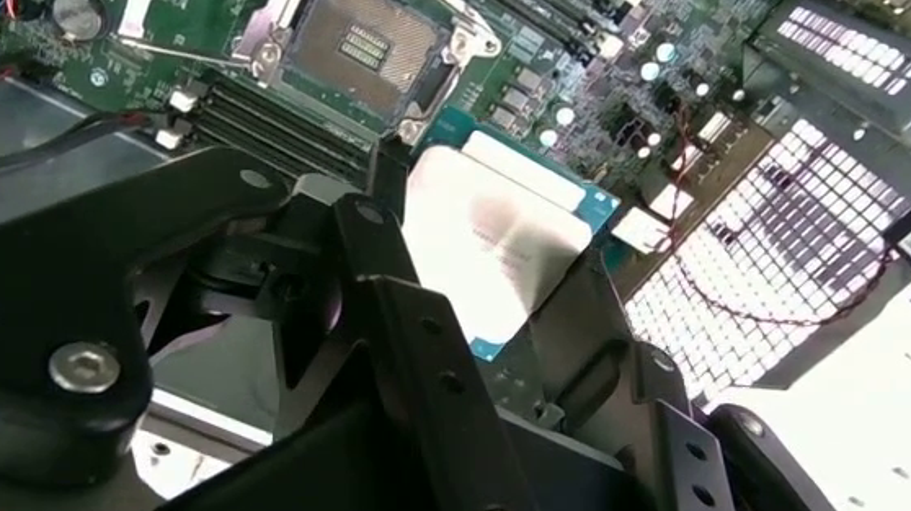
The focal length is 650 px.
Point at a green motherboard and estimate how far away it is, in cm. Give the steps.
Position in the image: (559, 12)
Opposite edges: (7, 31), (753, 31)
Size in pixels = 753 - 7 = 746 px
True size ≈ 32.3 cm
Distance = focal length * true size / size in pixels = 650 * 32.3 / 746 = 28.1 cm
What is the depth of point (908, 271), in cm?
17.3
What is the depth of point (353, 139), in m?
0.304
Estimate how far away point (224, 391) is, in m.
0.209
